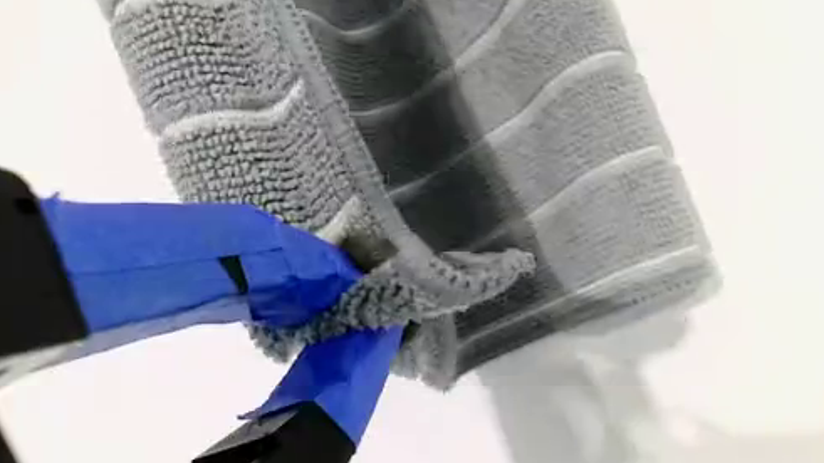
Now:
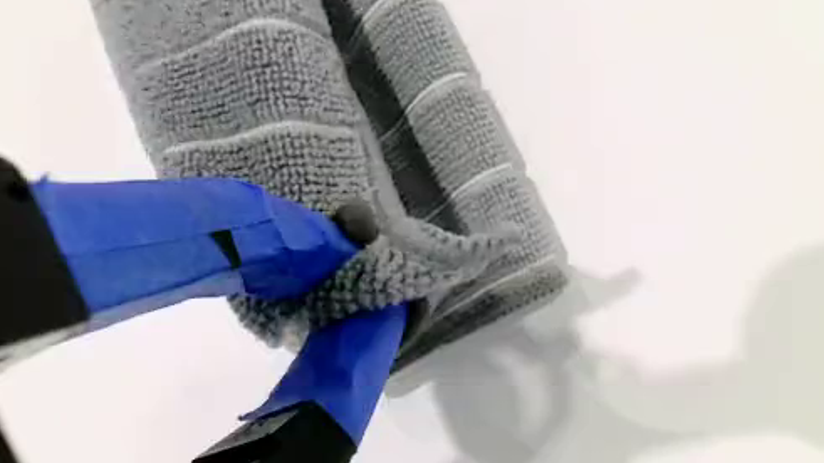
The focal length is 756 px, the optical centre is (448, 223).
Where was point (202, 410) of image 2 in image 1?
hidden
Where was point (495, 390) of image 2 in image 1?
[621, 385]
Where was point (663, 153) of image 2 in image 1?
out of view
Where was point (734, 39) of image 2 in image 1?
out of view
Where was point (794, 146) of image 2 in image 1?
out of view
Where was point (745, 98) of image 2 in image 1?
out of view
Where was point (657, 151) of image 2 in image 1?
out of view
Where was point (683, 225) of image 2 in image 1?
out of view
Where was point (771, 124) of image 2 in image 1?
out of view
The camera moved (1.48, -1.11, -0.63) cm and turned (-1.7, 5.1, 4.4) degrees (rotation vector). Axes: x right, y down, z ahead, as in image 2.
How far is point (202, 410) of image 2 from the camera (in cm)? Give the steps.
In image 1: hidden, so can't triangulate
Depth by eye ≈ 22.2 cm
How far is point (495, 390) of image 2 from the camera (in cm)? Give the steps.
In image 1: (621, 385)
Lens distortion: small
Without the rotation = (621, 385) rotated by (1.7, -5.1, -4.4) degrees = (561, 348)
Disparity in x = 561 - 495 = 66 px
Pixels from centre = 561 - 448 = 113 px
Depth = (focal length × move right - pixels from centre × move ahead) / disparity = (756 × 1.48 - 113 × (-0.63)) / 66 = (1118.88 - (-71.19)) / 66 = 1190.07 / 66 = 18.0 cm
